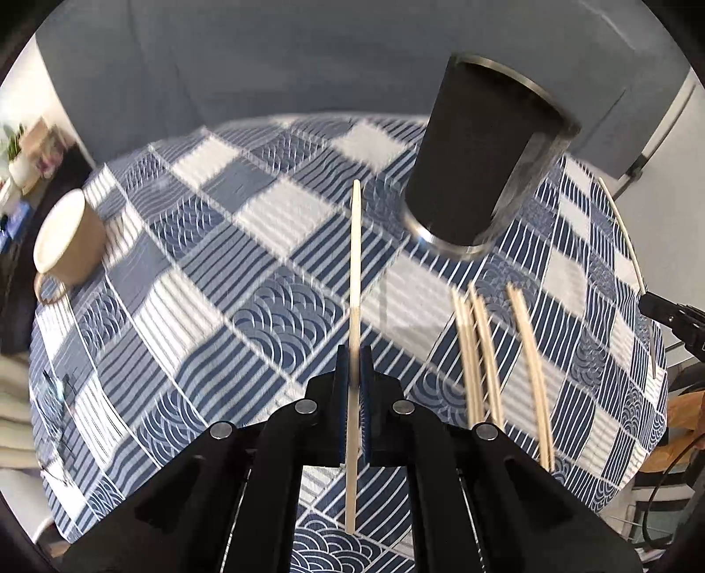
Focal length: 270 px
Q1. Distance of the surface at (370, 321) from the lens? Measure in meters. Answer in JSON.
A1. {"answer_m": 0.218}

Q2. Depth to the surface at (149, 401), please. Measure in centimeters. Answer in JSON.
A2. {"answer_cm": 16.8}

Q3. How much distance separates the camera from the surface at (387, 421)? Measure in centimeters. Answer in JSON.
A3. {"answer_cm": 7.2}

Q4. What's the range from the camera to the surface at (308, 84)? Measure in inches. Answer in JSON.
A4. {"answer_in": 10.9}

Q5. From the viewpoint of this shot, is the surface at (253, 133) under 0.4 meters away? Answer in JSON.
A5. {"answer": true}

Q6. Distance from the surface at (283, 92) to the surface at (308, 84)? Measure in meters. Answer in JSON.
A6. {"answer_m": 0.034}

